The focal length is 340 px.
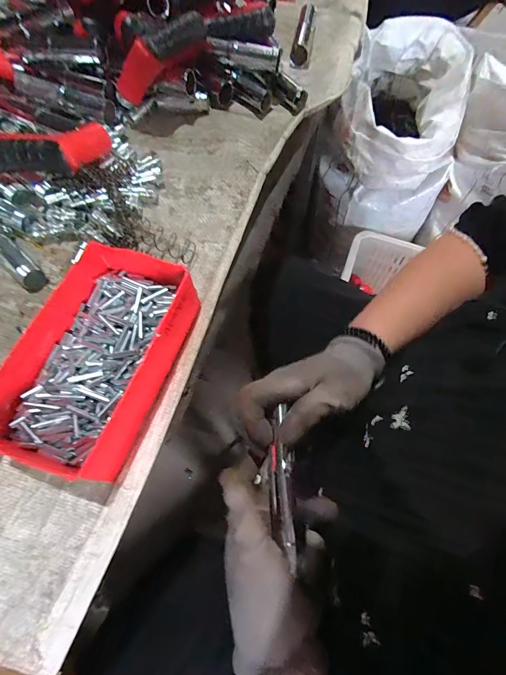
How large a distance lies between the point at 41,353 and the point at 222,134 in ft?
1.145

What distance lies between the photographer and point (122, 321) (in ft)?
1.058

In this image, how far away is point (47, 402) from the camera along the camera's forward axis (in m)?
0.290

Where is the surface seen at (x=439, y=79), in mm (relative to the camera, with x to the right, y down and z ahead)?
(447, -614, 811)

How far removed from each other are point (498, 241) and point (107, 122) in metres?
0.477

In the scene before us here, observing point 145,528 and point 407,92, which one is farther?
point 407,92

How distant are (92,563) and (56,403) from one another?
13.0cm

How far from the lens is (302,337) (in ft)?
1.771

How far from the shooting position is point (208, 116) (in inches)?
18.84

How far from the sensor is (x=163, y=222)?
0.407m

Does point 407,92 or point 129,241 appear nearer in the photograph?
point 129,241

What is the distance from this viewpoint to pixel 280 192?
0.425m

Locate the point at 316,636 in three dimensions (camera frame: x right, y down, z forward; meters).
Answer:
(0.046, 0.220, 0.239)

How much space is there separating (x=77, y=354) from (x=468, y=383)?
1.021ft

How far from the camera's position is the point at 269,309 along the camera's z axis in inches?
21.03

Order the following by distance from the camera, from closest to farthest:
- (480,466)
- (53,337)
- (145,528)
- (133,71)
1. (480,466)
2. (53,337)
3. (133,71)
4. (145,528)

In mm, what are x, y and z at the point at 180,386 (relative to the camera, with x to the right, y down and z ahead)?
(-68, 46, 315)

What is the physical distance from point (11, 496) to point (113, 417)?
0.344ft

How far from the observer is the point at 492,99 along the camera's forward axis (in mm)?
663

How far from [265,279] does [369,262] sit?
437mm

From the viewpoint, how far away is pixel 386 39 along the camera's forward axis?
74.9 cm

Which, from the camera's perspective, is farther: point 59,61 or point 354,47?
point 354,47

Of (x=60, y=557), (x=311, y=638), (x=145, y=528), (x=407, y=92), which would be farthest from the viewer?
(x=407, y=92)
